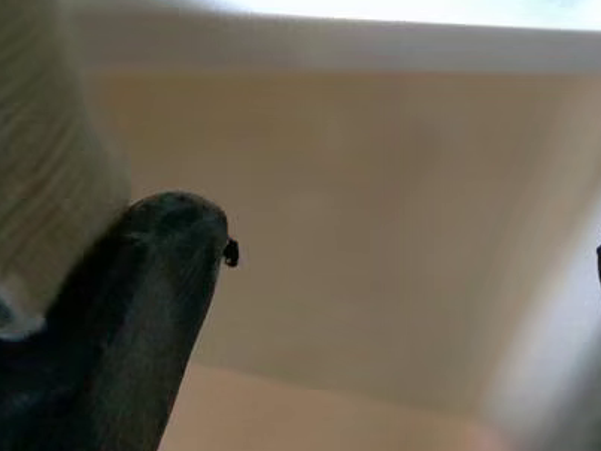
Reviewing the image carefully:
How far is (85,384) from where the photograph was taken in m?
0.060

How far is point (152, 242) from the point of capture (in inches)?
2.92

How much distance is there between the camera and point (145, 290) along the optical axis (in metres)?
0.070

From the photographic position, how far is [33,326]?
2.49 inches

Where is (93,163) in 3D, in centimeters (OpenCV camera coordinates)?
(-2.5, -0.8, 7.4)

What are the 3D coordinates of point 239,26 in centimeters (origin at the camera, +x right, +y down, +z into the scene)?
(-3.2, -10.4, 30.9)

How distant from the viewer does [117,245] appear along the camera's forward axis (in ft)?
0.237

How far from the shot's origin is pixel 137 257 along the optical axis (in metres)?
0.071

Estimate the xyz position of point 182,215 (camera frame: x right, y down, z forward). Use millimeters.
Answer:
(-16, -1, 83)

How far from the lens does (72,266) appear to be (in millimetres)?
70

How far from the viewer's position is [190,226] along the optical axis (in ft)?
0.273

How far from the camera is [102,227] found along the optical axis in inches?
2.96

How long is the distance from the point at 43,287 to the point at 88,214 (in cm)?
1.1
